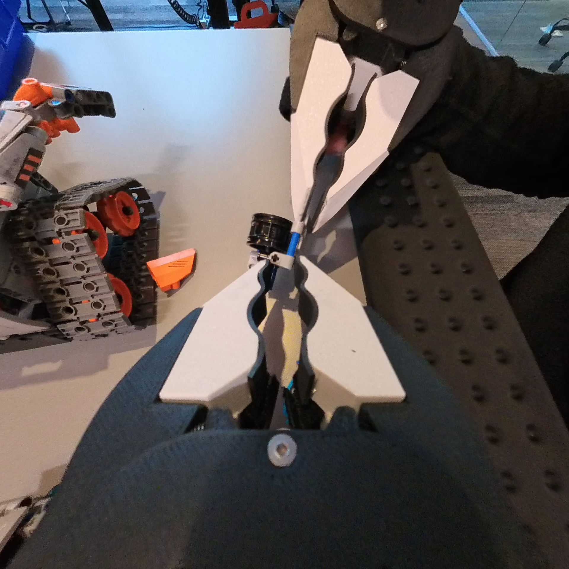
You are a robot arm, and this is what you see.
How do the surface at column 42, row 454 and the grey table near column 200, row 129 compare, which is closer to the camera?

surface at column 42, row 454

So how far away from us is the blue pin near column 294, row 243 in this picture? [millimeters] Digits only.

147

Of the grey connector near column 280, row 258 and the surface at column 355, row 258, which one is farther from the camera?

surface at column 355, row 258

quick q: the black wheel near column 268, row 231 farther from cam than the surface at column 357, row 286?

no

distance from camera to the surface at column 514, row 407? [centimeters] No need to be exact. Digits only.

14

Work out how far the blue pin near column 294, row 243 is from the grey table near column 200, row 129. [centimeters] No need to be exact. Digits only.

23

